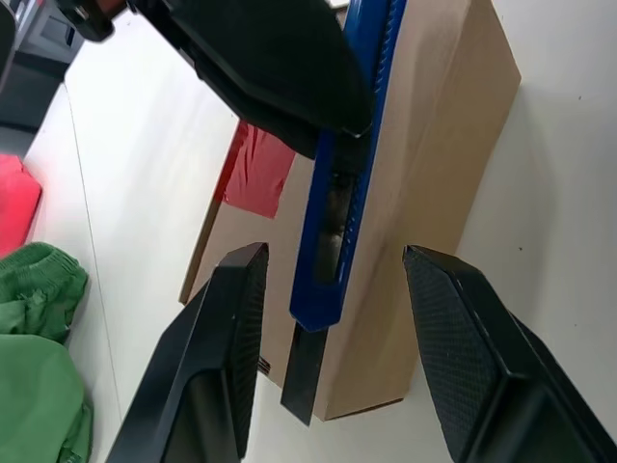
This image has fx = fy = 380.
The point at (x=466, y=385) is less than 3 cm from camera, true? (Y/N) N
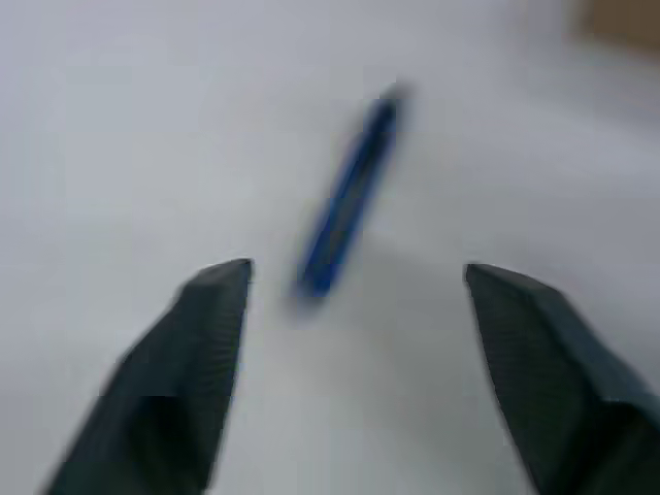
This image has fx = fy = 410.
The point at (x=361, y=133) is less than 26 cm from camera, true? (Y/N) Y
